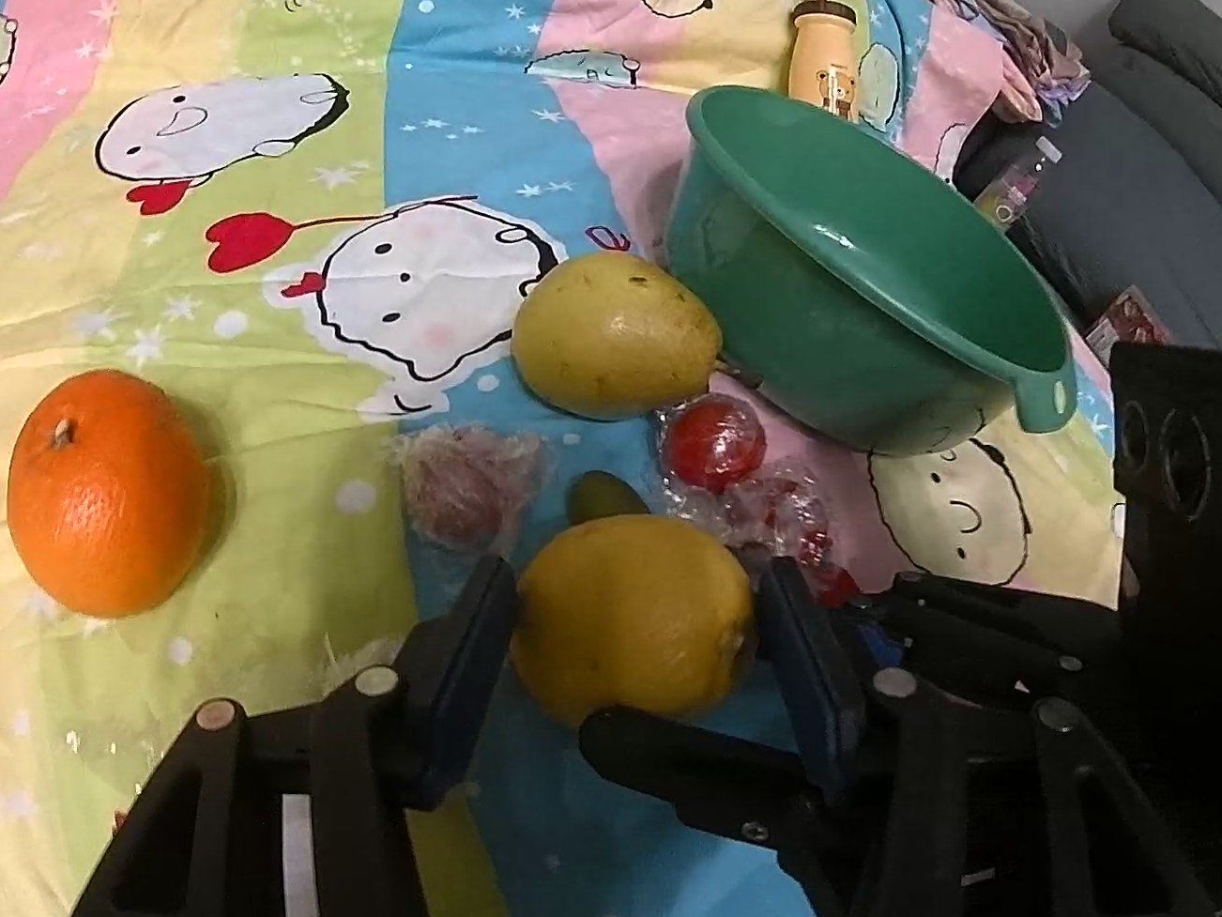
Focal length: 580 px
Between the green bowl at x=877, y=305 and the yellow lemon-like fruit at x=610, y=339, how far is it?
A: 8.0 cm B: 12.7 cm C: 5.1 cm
A
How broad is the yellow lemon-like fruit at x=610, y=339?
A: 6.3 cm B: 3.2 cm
A
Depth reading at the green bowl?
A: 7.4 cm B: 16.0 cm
B
